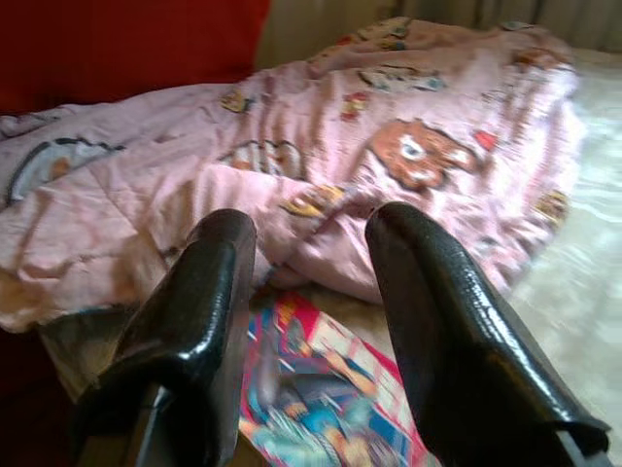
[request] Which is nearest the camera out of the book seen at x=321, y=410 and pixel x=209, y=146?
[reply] The nearer one is the book seen at x=321, y=410.
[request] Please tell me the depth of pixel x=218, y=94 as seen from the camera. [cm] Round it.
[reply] I'd say 82 centimeters.
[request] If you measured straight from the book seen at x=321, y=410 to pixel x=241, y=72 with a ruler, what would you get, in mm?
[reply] They're about 775 millimeters apart.
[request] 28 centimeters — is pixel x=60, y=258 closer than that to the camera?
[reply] no
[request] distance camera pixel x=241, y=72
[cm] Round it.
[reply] It's 90 centimeters away.
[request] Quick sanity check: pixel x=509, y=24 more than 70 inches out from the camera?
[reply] no
